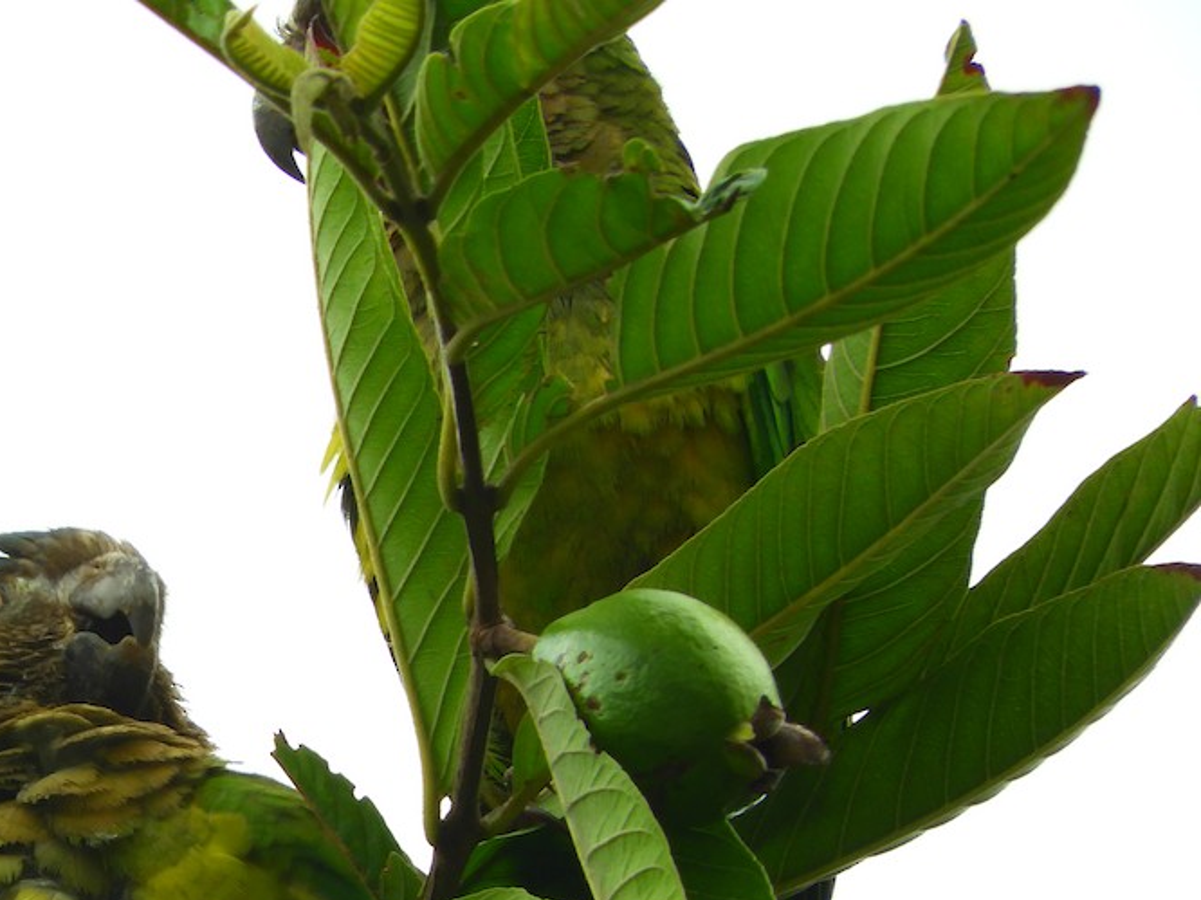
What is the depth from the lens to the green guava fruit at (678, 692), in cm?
492.8
